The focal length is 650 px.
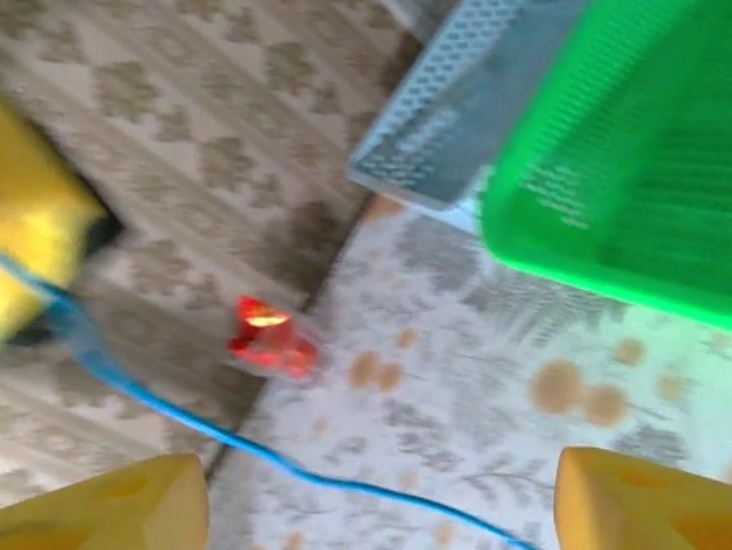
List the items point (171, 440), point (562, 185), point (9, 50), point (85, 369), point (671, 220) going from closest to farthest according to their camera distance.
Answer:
point (671, 220) → point (562, 185) → point (9, 50) → point (85, 369) → point (171, 440)

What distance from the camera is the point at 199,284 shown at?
754 mm

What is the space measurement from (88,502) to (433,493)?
44.0 cm

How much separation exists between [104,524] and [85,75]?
0.679 metres

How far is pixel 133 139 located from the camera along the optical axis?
689 millimetres

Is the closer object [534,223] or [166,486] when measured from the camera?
[166,486]

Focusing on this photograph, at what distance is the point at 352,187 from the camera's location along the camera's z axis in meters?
0.843

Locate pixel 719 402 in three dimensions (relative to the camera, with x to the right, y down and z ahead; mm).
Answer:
(203, 73, 370)

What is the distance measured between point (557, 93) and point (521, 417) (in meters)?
0.237

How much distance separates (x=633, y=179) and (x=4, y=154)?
46.0 centimetres

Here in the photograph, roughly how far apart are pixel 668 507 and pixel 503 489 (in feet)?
1.302

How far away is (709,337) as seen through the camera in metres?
0.393

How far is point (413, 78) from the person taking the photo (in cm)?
67.5

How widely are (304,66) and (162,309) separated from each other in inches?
13.22

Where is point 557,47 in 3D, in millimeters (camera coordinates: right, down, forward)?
(198, -235, 649)

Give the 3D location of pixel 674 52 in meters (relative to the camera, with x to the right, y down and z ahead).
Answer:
(0.248, -0.179, 0.502)

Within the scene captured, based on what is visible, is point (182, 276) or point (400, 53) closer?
point (182, 276)

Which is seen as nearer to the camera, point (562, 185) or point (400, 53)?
point (562, 185)

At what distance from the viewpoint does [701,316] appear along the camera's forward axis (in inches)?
11.86

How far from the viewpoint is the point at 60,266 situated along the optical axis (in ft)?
0.461

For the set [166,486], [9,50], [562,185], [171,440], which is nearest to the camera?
[166,486]

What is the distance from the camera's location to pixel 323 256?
836mm

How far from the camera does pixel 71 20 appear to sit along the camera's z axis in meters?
0.640
